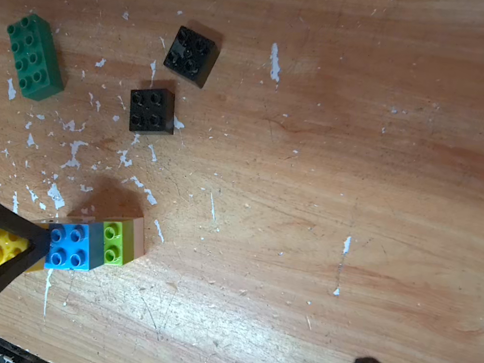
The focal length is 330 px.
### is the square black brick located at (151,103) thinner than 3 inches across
yep

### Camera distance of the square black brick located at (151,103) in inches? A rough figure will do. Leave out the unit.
10

